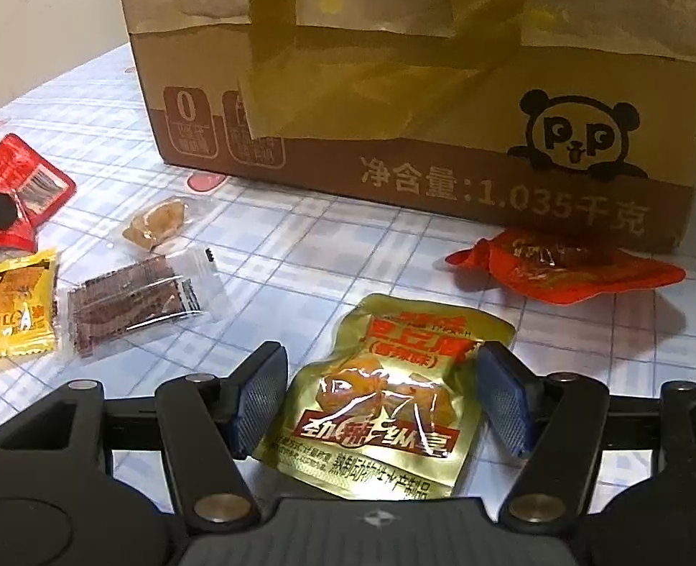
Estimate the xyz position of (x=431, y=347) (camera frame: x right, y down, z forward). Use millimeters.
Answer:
(23, 18, 147)

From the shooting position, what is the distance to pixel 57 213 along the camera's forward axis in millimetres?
286

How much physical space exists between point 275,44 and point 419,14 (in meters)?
0.071

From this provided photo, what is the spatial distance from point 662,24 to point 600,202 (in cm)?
8.0

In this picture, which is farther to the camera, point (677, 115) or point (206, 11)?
point (206, 11)

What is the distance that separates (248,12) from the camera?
22.0cm

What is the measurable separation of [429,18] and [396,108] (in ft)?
0.138

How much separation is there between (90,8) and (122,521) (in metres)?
1.249

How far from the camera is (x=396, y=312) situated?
166mm

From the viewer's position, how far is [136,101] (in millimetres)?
421

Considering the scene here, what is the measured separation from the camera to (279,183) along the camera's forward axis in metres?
0.282

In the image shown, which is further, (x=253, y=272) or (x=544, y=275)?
(x=253, y=272)

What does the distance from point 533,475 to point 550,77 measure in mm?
163

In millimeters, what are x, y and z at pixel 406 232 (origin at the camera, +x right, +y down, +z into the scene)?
(26, -22, 238)

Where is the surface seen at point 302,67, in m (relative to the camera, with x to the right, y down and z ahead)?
(-0.021, -0.094, 0.221)

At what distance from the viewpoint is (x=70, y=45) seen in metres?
1.007

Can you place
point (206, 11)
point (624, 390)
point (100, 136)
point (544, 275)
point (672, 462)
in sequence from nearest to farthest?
point (672, 462) → point (624, 390) → point (544, 275) → point (206, 11) → point (100, 136)

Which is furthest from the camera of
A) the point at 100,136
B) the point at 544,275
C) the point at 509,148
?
the point at 100,136

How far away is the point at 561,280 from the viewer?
17.5 centimetres

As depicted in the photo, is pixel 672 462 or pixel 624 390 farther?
pixel 624 390

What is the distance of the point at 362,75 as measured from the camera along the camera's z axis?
21.1cm

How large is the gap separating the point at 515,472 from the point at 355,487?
1.68 inches

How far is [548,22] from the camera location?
0.546 ft
